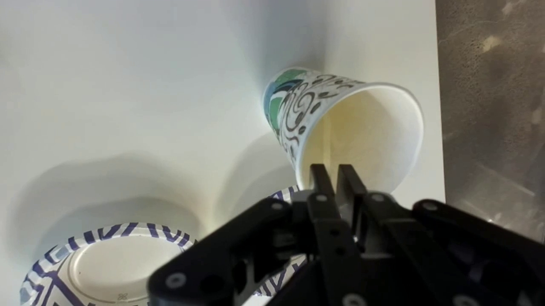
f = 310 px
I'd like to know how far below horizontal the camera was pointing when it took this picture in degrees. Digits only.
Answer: 56
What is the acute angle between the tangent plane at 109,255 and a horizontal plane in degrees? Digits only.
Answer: 1
